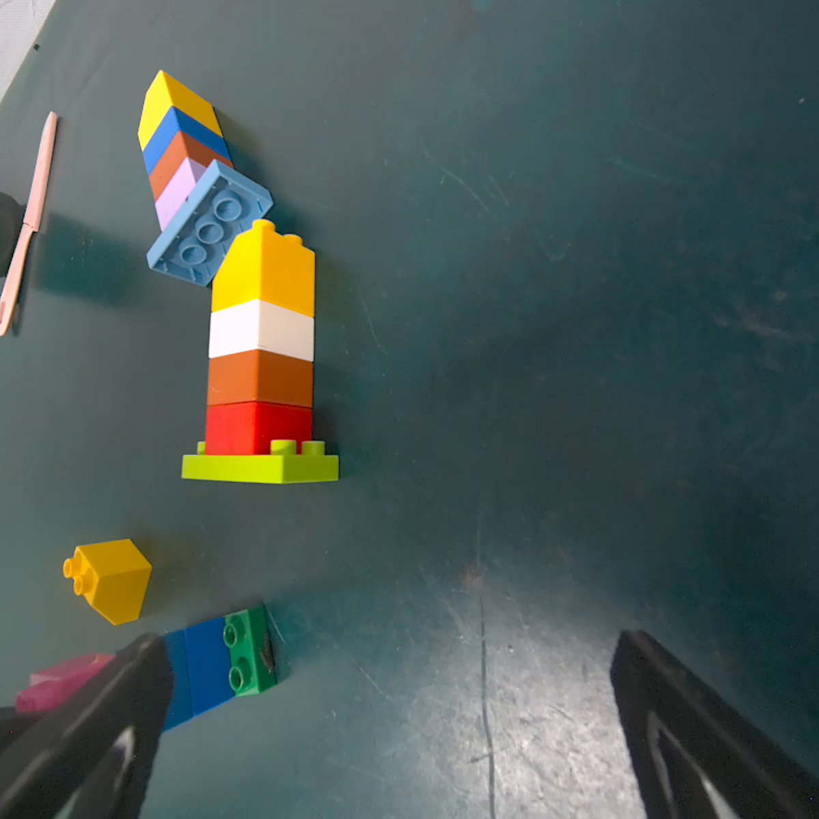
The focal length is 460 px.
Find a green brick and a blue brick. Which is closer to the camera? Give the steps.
Green brick: at (246, 635), depth: about 20.1 cm
Blue brick: at (228, 203), depth: about 22.8 cm
Comparison: 20.1 < 22.8
Closer to the camera: green brick
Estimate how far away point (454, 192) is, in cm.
17.6
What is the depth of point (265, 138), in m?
0.247
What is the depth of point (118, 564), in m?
0.256
